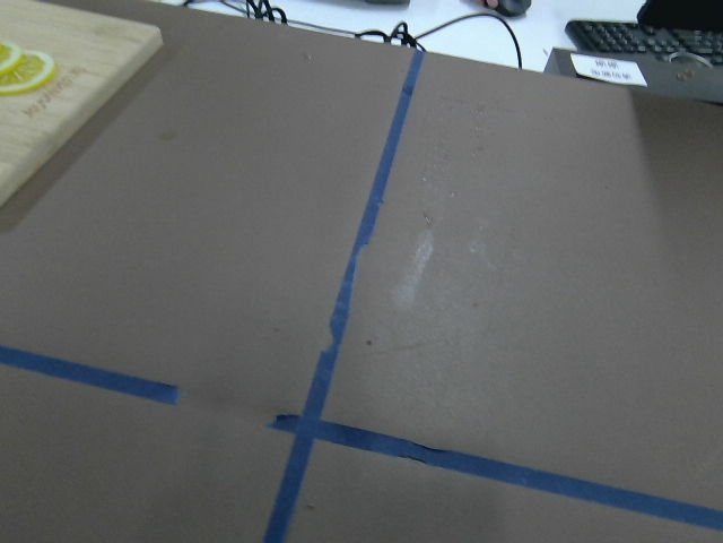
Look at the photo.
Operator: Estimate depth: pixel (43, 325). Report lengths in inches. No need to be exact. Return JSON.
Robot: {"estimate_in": 12}
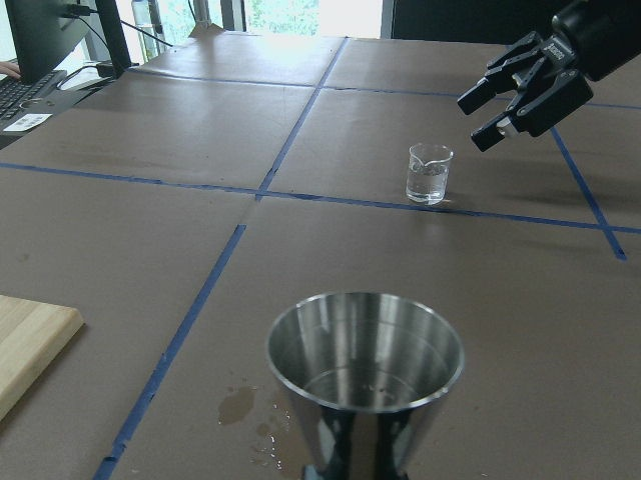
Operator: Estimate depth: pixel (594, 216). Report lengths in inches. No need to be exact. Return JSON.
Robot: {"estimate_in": 21}
